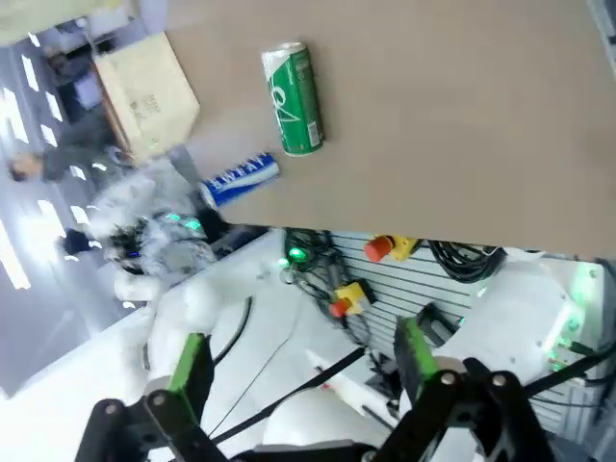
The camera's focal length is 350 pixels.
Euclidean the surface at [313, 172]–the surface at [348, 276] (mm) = 476
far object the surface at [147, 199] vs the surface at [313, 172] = surface at [147, 199]
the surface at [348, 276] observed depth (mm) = 927
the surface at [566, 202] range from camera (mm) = 203
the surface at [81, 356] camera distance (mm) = 1641
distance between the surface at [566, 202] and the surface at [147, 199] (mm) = 1938
